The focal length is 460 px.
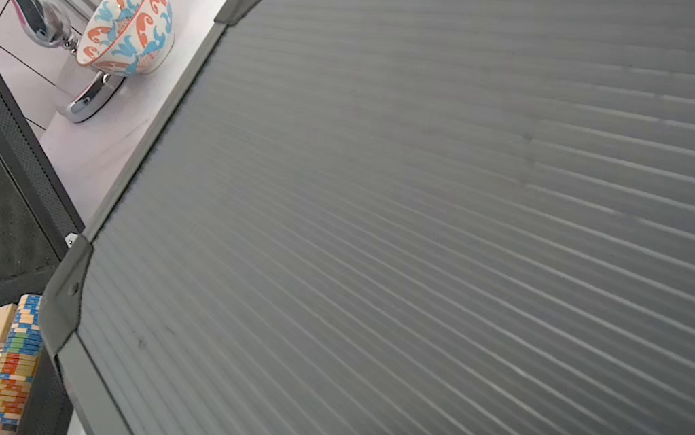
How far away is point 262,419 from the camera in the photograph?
0.12m

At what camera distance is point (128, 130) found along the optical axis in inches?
18.36

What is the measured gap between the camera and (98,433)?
0.14 metres

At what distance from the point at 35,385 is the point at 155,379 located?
0.767 ft

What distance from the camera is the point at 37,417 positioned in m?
0.29

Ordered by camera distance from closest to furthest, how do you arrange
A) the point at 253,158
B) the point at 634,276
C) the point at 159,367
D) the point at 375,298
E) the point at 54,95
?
the point at 634,276, the point at 375,298, the point at 159,367, the point at 253,158, the point at 54,95

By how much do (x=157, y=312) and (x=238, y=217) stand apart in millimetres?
42

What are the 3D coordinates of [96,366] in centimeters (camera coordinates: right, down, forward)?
(-9.1, 5.0, 15.8)

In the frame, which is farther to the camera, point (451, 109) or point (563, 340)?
point (451, 109)

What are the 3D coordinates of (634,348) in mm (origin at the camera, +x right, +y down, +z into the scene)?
(53, 23, 86)

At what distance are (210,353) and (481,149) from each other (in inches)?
3.70

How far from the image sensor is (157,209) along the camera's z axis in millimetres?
183

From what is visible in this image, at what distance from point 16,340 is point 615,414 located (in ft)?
1.29

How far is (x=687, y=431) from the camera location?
0.257ft

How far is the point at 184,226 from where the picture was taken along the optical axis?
168 mm

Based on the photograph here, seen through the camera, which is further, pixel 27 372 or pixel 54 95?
pixel 54 95

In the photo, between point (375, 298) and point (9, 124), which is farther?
point (9, 124)

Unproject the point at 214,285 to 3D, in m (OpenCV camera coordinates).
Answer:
(-0.044, 0.021, 0.146)

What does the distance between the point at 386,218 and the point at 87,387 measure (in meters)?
0.12

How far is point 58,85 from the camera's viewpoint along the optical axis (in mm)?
626

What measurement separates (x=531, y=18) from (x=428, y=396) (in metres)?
0.10

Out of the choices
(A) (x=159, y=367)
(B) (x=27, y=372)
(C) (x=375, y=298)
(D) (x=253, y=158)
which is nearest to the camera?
(C) (x=375, y=298)

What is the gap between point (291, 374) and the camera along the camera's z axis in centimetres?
11.7
